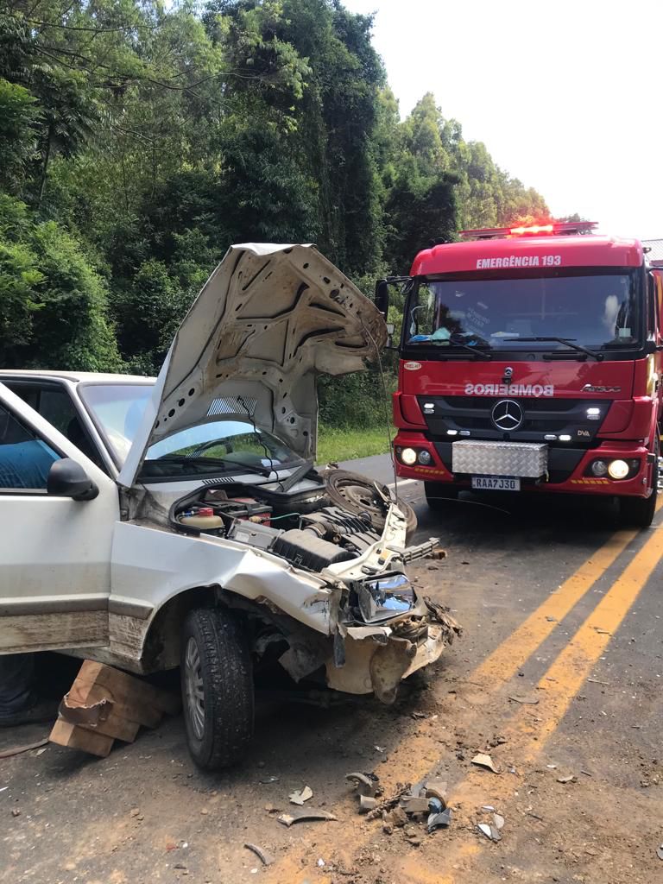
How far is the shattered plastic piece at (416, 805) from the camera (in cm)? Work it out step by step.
Endpoints: (399, 806), (428, 806)
Actual size ≈ 10.9 cm
Size in the image = 428 - 399 = 29 px
Focal length ≈ 700 px
Distance from the camera = focal length * actual size / size in the image = 700 * 10.9 / 29 = 263.1 cm
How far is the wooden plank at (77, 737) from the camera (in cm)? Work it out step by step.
Endpoints: (51, 729), (110, 751)
Actual size ≈ 27.1 cm
Size in the image = sqrt((110 - 51)^2 + (751 - 729)^2) = 63 px
Distance from the camera = focal length * actual size / size in the image = 700 * 27.1 / 63 = 301.1 cm
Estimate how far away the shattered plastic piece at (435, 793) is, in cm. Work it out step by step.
Endpoints: (444, 781), (444, 808)
Actual size ≈ 10.5 cm
Size in the image = 808 - 781 = 27 px
Distance from the camera = focal length * actual size / size in the image = 700 * 10.5 / 27 = 272.2 cm
